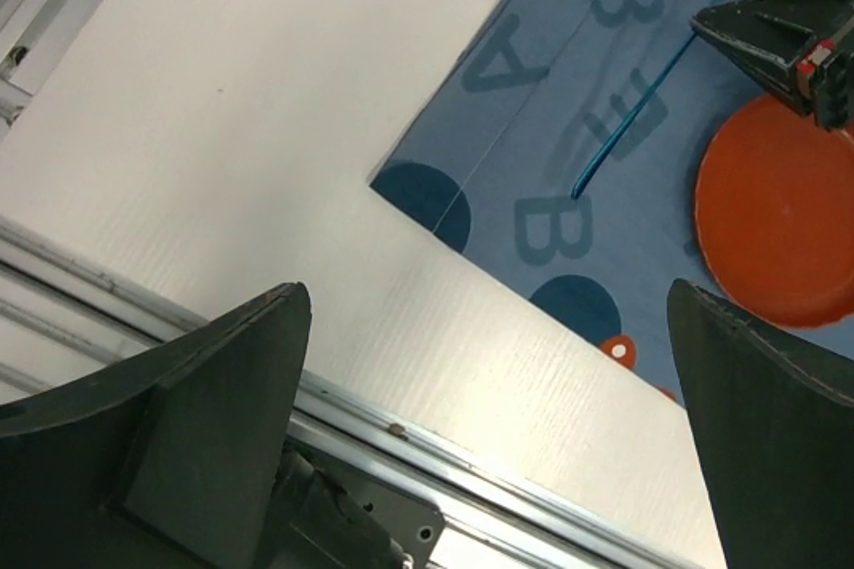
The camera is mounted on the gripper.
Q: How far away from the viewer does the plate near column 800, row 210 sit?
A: 46.7cm
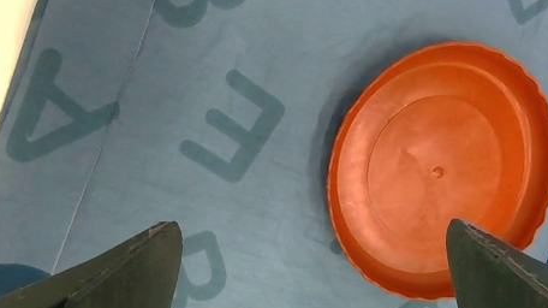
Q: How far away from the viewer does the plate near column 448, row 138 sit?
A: 32.6cm
